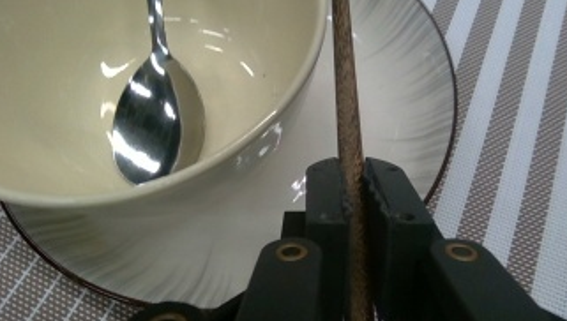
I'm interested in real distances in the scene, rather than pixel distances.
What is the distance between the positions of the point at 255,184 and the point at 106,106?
7.4 cm

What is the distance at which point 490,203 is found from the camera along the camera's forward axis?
0.159m

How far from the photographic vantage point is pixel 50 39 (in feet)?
0.505

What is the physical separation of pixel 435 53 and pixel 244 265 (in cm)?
11.6

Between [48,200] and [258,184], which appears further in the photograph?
[258,184]

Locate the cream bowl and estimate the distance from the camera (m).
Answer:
(76, 71), 0.163 m

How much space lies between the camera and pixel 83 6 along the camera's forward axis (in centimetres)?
15.8

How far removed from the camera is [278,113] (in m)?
0.097

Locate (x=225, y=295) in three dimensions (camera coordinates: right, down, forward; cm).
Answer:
(-1.9, 4.5, 12.9)

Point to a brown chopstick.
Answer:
(345, 90)

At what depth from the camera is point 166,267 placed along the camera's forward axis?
14.2 cm

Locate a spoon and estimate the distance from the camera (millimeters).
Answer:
(156, 124), 139 millimeters

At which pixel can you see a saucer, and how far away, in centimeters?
(385,90), 17.3 centimeters

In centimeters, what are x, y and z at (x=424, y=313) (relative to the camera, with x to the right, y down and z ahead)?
(2.8, 3.0, 7.3)

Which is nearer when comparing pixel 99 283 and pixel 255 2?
pixel 99 283

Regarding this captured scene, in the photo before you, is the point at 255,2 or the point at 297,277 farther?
the point at 255,2

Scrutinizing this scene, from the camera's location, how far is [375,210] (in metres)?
0.085

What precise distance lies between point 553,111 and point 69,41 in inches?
8.57

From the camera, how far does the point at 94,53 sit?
167 millimetres

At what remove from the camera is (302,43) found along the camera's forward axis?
13.0 centimetres

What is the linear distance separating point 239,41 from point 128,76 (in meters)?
0.052
